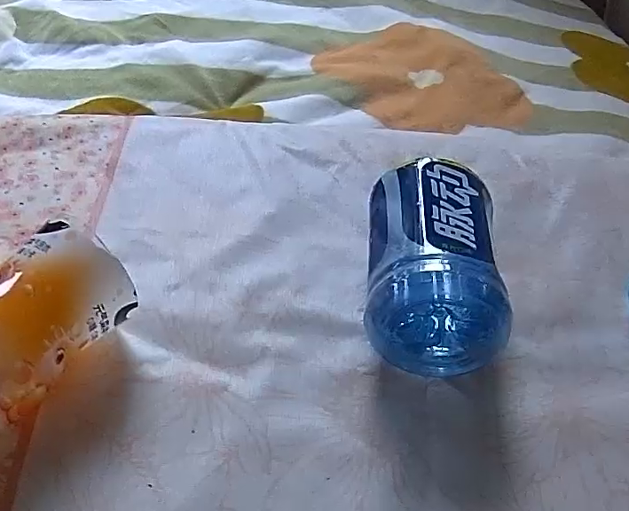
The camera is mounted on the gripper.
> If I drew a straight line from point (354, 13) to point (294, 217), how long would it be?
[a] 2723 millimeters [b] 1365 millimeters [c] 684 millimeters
[c] 684 millimeters
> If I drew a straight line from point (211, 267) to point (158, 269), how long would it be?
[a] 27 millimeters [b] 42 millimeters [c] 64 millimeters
[a] 27 millimeters
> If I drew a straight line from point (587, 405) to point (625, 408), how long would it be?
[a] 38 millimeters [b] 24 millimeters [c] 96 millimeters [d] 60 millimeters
[b] 24 millimeters
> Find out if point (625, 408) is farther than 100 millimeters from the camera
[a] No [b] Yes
[b] Yes
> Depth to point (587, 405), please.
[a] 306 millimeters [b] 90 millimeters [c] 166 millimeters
[a] 306 millimeters
